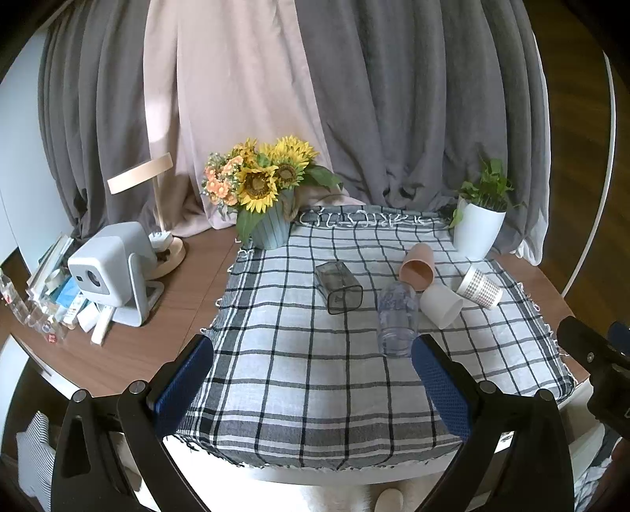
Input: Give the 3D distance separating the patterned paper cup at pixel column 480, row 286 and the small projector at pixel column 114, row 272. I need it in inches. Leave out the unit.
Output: 27.1
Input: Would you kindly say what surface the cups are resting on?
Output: A checked cloth on a table
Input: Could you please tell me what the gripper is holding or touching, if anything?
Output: The gripper doesn't appear to be holding anything.
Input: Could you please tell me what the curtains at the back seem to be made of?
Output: Fabric
